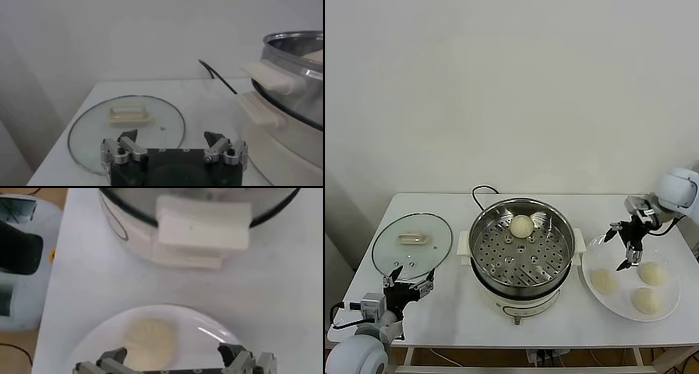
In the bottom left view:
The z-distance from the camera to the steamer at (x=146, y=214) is 25 cm.
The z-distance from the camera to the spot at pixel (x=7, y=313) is 85 cm.
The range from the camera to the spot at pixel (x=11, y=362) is 100 cm.
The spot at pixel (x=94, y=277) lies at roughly 38 cm from the camera.
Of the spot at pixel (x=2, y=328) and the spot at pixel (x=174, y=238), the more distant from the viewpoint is the spot at pixel (x=2, y=328).
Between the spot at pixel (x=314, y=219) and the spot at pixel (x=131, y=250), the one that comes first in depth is the spot at pixel (x=131, y=250).
